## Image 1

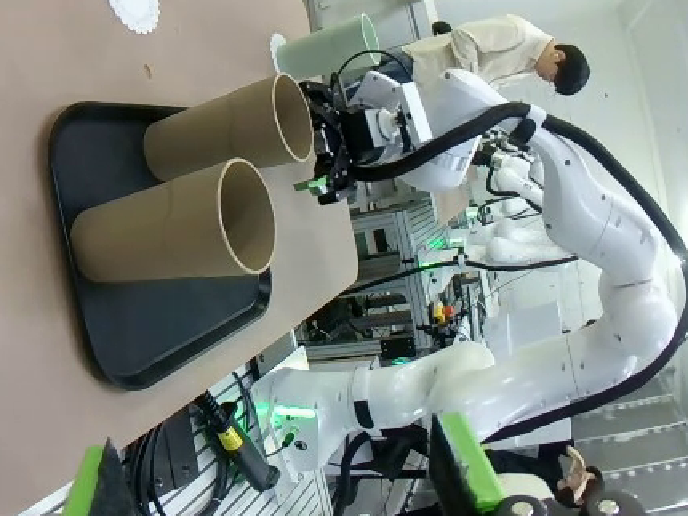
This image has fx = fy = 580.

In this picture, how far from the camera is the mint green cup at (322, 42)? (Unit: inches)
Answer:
34.6 inches
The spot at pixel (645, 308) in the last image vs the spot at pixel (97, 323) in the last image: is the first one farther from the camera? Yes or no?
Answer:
Yes
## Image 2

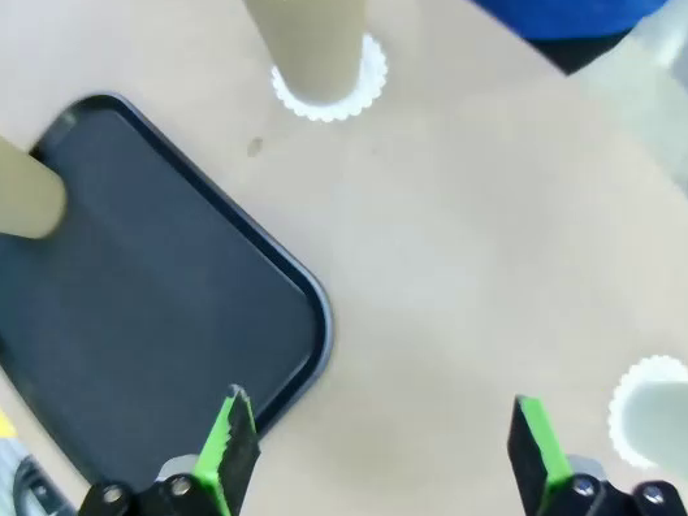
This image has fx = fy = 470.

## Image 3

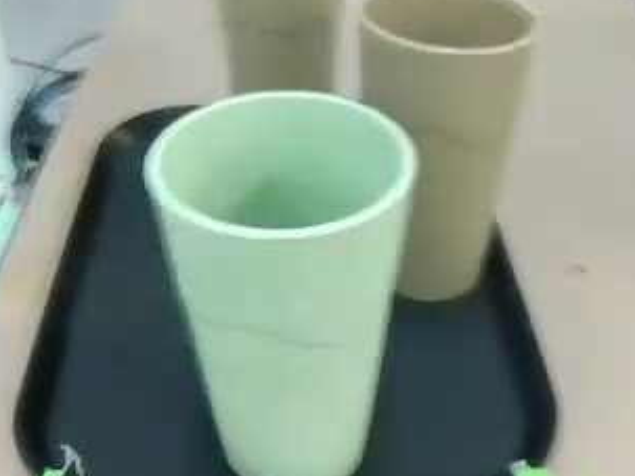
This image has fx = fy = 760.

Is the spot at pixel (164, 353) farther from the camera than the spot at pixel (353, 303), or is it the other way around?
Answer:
The spot at pixel (164, 353)
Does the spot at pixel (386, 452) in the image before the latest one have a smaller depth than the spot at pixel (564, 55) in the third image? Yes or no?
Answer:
Yes
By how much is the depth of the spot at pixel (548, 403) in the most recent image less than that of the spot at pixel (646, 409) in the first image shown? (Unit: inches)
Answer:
151.4 inches
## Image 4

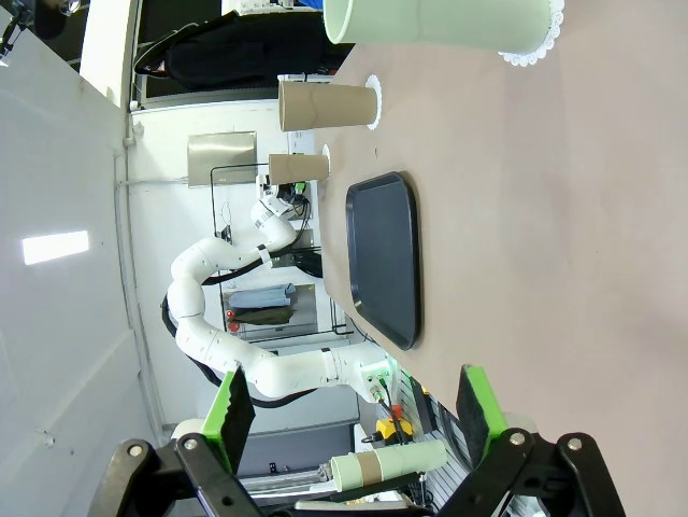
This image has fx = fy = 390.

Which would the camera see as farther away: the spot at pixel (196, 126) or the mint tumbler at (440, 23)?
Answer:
The spot at pixel (196, 126)
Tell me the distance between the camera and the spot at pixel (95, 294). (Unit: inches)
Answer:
119.4 inches
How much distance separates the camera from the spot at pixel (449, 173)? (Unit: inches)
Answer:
16.5 inches
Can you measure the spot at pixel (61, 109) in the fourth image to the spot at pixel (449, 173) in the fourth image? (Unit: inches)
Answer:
132.2 inches
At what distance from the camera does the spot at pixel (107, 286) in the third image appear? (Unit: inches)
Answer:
17.1 inches
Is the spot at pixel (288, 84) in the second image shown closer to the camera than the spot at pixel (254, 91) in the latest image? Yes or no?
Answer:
Yes
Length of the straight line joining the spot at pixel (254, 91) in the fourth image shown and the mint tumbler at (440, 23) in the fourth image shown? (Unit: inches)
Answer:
183.2 inches
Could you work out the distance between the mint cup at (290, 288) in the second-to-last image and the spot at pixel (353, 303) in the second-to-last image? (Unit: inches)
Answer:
1.0 inches
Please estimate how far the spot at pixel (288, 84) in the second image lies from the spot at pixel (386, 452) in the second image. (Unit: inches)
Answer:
11.8 inches
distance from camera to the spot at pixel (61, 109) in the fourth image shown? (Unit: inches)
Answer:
93.5 inches
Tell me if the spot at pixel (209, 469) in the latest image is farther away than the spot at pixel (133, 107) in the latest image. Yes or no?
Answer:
No
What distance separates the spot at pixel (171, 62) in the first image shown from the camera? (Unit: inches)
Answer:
23.3 inches
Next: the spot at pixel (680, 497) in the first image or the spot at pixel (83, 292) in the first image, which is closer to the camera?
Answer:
The spot at pixel (83, 292) in the first image
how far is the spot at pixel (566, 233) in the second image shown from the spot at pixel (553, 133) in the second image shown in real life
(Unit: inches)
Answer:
3.5 inches
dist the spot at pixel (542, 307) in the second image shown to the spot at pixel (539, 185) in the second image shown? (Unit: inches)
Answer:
4.0 inches
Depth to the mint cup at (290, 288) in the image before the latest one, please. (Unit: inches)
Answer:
9.1 inches
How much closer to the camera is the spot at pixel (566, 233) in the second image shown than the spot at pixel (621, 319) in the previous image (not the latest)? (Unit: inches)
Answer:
2.4 inches
